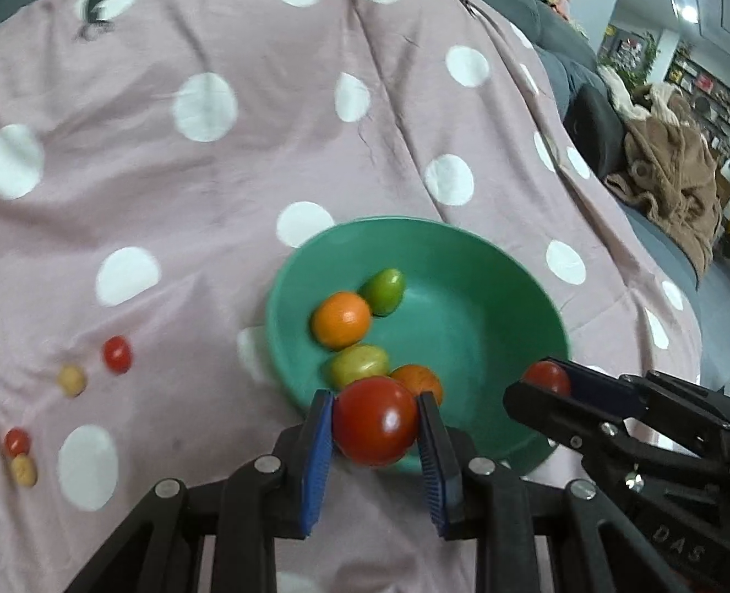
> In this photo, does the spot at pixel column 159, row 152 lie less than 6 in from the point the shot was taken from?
No.
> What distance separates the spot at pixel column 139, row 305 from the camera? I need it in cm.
24.3 cm.
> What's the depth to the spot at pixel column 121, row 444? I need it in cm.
18.7 cm.
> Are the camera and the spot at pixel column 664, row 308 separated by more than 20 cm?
Yes.
